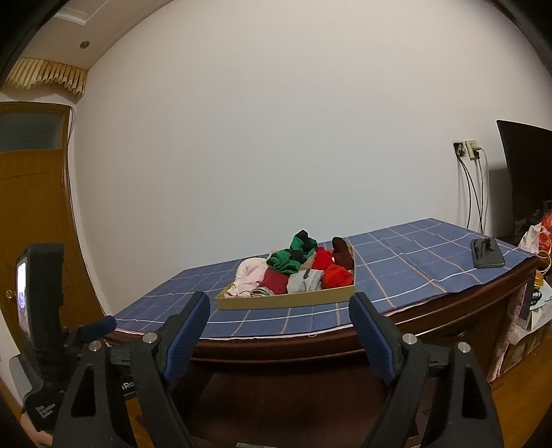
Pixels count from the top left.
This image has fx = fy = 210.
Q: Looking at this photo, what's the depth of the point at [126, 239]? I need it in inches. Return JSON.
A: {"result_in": 42.4}
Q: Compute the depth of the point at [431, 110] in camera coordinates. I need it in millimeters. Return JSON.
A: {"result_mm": 641}
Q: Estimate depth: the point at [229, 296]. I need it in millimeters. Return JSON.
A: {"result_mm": 497}
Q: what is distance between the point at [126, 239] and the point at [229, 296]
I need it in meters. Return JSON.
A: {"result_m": 1.005}
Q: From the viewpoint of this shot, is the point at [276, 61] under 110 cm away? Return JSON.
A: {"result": true}
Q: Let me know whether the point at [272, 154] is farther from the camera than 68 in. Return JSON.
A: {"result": false}
